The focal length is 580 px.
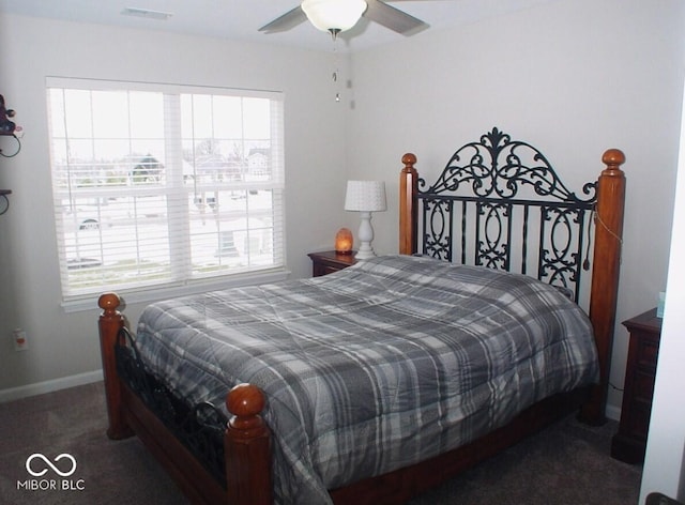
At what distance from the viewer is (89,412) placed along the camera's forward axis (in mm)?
3344

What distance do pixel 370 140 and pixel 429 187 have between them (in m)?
0.77

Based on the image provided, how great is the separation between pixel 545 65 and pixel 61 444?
10.8ft

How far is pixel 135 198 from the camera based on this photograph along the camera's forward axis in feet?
12.6

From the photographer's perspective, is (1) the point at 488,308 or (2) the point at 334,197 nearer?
(1) the point at 488,308

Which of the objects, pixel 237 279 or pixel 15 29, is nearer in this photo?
pixel 15 29

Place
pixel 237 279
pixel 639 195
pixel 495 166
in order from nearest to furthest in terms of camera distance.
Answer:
pixel 639 195, pixel 495 166, pixel 237 279

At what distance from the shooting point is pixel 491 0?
10.4 feet

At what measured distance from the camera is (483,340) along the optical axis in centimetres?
254

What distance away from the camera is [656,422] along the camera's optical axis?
1.34 m

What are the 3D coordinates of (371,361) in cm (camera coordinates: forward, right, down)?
(223, 11, 42)

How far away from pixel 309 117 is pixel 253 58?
622mm

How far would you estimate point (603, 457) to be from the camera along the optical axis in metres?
2.78

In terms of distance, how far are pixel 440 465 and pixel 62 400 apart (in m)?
2.40

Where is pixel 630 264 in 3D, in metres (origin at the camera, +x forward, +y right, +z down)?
(3.01, 1.50, 0.06)

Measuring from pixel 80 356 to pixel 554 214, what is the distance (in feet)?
10.1

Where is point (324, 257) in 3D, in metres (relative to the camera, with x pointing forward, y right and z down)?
(4.44, -0.14, 0.04)

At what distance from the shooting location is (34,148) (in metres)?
3.44

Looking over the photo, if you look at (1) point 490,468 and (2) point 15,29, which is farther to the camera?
(2) point 15,29

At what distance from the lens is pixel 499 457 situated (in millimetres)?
2793

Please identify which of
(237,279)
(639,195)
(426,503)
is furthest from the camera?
(237,279)

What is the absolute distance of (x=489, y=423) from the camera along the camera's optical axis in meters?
2.44

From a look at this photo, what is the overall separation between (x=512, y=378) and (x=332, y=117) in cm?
278
